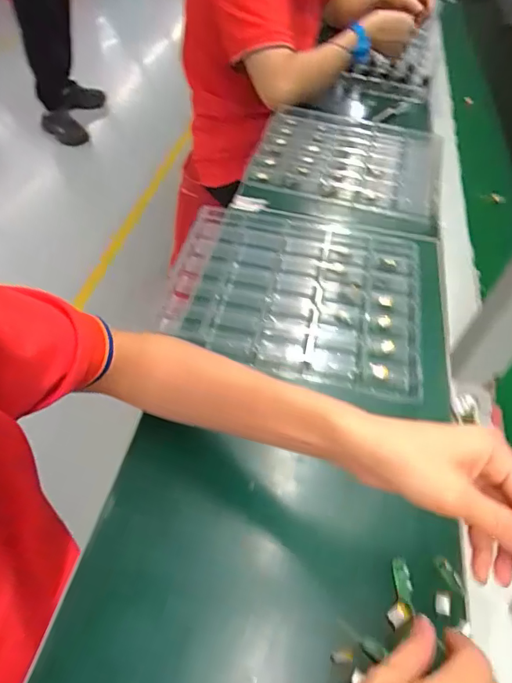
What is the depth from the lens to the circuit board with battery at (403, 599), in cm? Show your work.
Opposite edges: (402, 559), (395, 630)
Real span across the line of sight ≈ 5.6 cm
Span in pixels = √((402 - 395)² + (630 - 559)²) = 71 px
Focal length ≈ 460 px
Distance = focal length × real span / span in pixels = 460 × 5.6 / 71 = 36.3 cm
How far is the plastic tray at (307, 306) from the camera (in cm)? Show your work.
Opposite edges: (172, 278), (421, 328)
Real span across the line of sight ≈ 30.9 cm
Span in pixels = √((421 - 172)² + (328 - 278)²) = 254 px
Distance = focal length × real span / span in pixels = 460 × 30.9 / 254 = 56.0 cm
